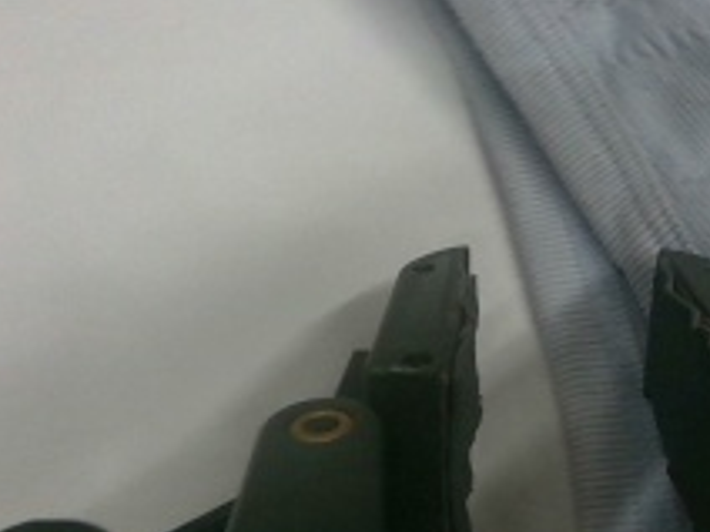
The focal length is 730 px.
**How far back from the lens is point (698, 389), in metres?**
0.07 m

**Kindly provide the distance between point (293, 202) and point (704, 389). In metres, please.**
0.07 m

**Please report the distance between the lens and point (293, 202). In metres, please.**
0.12 m

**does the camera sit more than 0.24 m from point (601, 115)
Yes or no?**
no

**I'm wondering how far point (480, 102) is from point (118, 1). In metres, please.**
0.07 m

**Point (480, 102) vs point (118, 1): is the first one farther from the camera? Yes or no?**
no

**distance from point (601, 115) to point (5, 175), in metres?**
0.09 m

